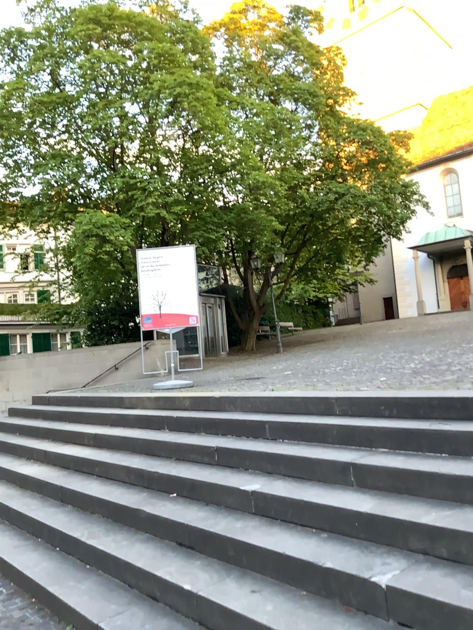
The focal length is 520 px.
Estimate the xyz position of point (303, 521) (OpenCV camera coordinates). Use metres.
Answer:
(0.37, 1.18, 2.88)

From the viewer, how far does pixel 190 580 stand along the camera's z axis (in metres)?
2.69

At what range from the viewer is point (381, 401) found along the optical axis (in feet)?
11.8

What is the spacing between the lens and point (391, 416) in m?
3.46

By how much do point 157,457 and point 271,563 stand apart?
1943 millimetres

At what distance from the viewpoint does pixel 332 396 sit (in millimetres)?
3889

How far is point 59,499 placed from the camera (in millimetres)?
4398

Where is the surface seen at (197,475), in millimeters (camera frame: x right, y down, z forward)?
(-275, 1199, 3754)

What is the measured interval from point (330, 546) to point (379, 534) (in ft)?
0.80

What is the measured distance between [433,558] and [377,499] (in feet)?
1.49

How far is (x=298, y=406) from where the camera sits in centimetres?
412

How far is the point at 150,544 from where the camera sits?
330 centimetres

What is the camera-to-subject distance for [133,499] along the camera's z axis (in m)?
3.89

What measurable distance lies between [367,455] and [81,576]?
76.4 inches

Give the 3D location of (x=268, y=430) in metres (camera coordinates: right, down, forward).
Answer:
(0.25, 0.94, 4.02)

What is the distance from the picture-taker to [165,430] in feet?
15.8
